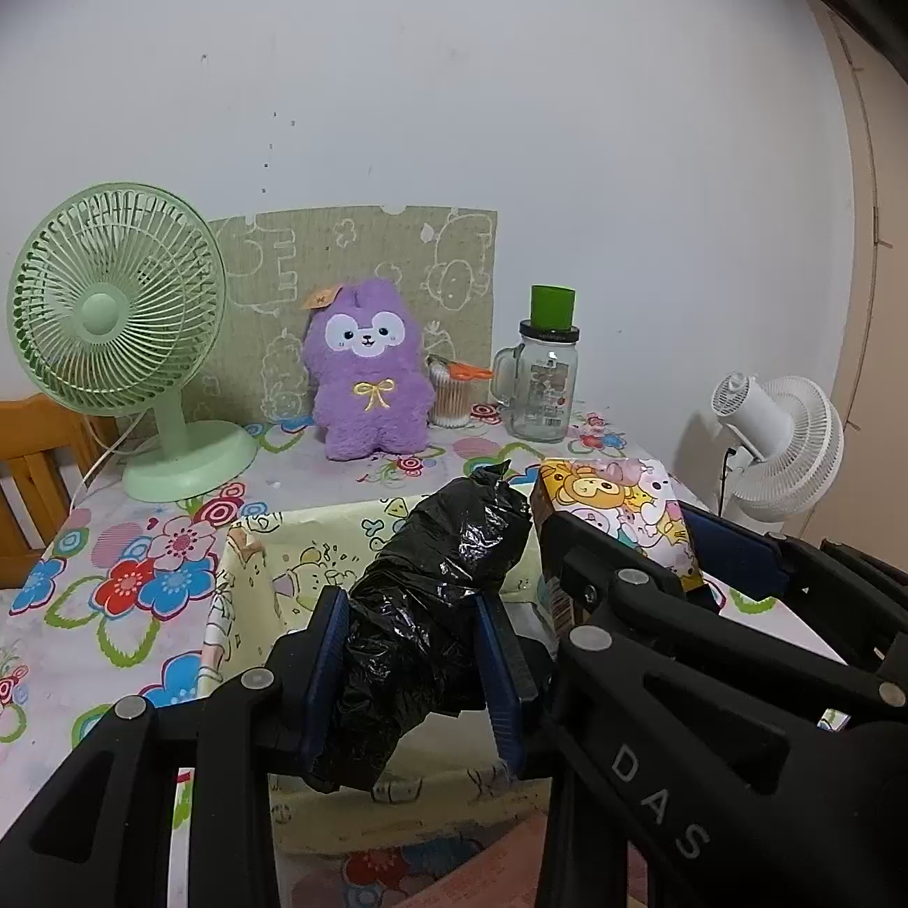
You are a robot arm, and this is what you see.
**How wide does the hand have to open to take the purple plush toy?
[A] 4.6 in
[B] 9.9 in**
A

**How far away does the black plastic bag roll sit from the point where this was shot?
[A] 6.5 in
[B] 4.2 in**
B

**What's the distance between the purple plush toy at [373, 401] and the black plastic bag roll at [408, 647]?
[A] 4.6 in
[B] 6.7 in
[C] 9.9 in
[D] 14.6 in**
D

